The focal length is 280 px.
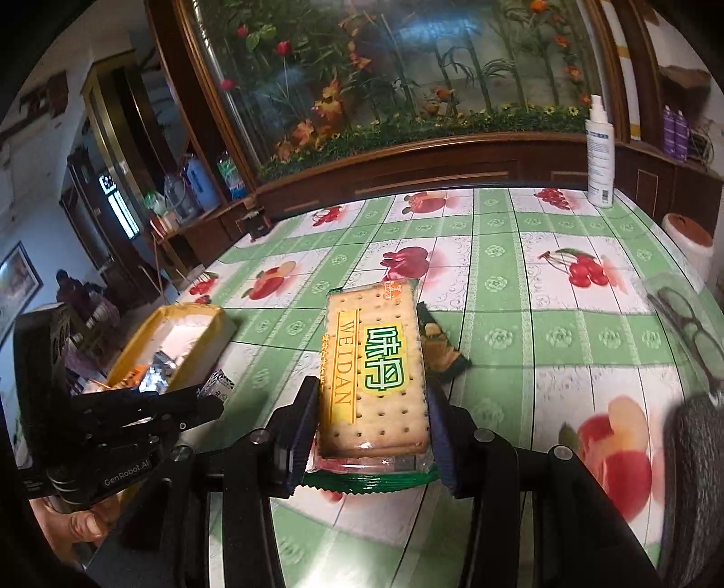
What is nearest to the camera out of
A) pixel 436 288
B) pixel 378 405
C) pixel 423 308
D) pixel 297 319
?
pixel 378 405

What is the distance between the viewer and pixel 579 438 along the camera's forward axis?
12.4 centimetres

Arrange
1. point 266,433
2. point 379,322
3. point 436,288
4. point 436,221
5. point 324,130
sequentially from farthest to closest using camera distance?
point 324,130, point 436,221, point 436,288, point 379,322, point 266,433

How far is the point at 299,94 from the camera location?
3.080ft

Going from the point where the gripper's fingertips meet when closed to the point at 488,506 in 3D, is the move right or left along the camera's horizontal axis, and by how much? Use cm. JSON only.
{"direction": "right", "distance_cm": 2.6}

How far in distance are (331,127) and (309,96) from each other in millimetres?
190

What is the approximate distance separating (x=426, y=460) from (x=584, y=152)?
4.022 feet

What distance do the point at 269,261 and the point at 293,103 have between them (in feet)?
3.378

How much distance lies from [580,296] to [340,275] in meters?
0.270

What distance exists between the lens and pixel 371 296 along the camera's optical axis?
14.1 cm

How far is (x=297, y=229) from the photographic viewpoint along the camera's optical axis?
0.524 m

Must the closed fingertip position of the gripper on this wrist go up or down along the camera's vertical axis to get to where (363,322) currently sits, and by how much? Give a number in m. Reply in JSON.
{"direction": "up", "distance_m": 0.031}

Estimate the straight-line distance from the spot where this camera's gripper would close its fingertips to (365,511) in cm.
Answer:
8.6

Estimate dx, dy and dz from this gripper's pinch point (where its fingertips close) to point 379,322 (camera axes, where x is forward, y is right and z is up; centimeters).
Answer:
(0.1, 0.4, 3.2)

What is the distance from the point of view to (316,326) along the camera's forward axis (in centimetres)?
28.1

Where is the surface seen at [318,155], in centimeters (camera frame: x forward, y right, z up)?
(111.9, -23.3, 71.6)

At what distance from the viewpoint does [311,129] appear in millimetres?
1033

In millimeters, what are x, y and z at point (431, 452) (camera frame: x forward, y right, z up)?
(91, 23, -52)

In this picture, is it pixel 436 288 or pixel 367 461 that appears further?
pixel 436 288

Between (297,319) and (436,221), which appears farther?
(436,221)

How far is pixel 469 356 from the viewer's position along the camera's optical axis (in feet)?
0.662

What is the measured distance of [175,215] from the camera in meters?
1.483

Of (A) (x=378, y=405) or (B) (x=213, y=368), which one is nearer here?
(A) (x=378, y=405)

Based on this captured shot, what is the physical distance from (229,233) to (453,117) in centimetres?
125.5

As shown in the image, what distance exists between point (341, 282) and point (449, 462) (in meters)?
0.276

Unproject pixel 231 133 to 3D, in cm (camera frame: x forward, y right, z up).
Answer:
(108.5, -71.0, 91.7)

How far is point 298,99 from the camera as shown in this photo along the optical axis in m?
0.958
